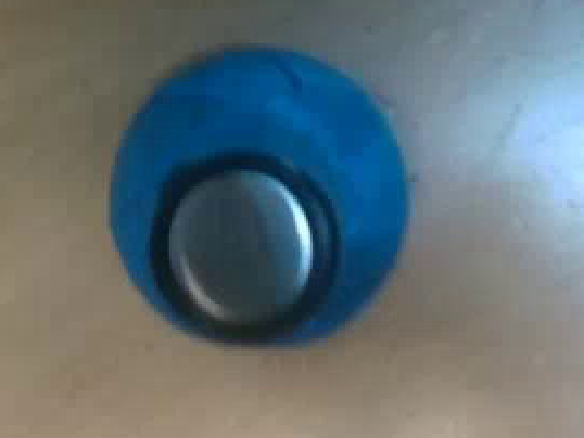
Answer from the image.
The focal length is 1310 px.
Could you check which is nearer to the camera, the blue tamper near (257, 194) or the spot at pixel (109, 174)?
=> Of the blue tamper near (257, 194) and the spot at pixel (109, 174), the one in front from the camera's view is the blue tamper near (257, 194).
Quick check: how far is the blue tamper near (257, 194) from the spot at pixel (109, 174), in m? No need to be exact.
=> The direct distance between the blue tamper near (257, 194) and the spot at pixel (109, 174) works out to 0.08 m.
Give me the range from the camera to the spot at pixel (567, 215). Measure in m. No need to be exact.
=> From where the picture was taken, the spot at pixel (567, 215) is about 0.23 m away.
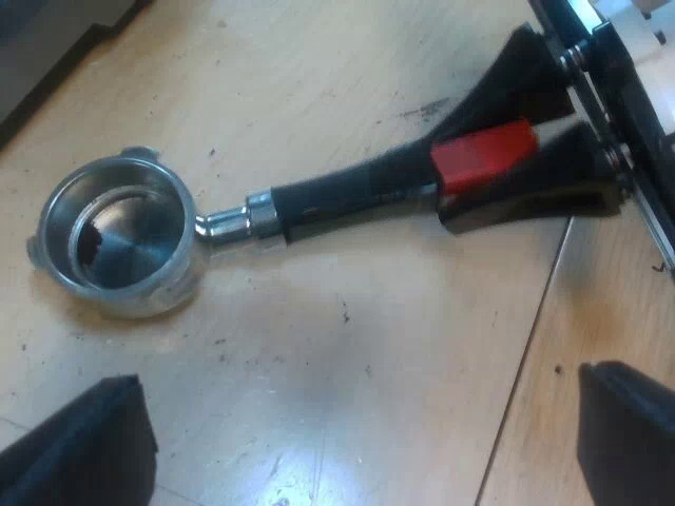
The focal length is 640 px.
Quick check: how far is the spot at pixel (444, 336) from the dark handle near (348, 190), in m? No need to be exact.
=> The direct distance between the spot at pixel (444, 336) and the dark handle near (348, 190) works out to 0.08 m.
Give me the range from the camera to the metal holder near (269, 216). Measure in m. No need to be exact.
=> From where the picture was taken, the metal holder near (269, 216) is about 0.27 m away.
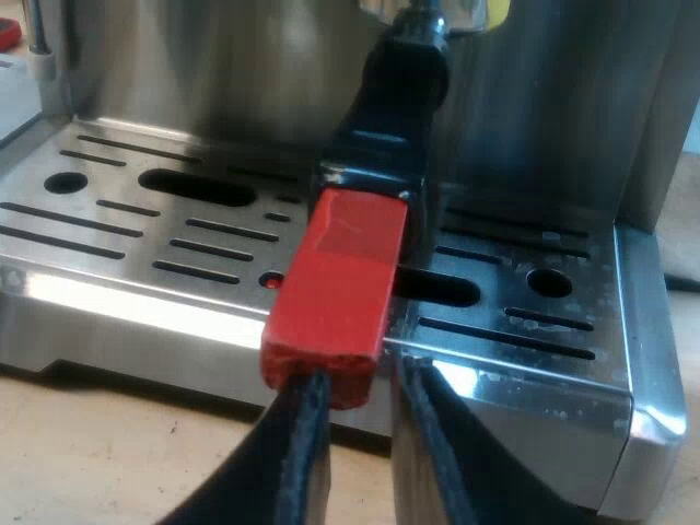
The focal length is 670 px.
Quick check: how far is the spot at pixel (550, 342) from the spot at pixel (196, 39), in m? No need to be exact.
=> The direct distance between the spot at pixel (550, 342) and the spot at pixel (196, 39) works out to 0.21 m.
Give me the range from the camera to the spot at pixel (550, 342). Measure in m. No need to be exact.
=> From where the picture was taken, the spot at pixel (550, 342) is about 0.25 m away.
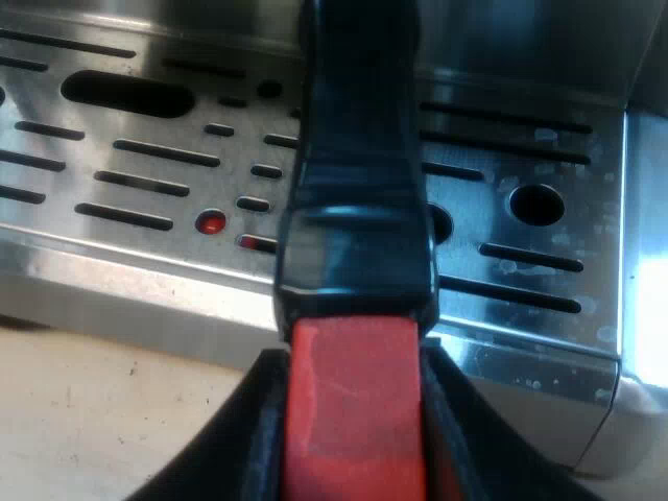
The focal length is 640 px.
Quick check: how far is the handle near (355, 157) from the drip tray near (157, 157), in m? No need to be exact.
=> The direct distance between the handle near (355, 157) and the drip tray near (157, 157) works out to 0.14 m.
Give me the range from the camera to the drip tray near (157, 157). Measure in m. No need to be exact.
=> From where the picture was taken, the drip tray near (157, 157) is about 0.25 m away.
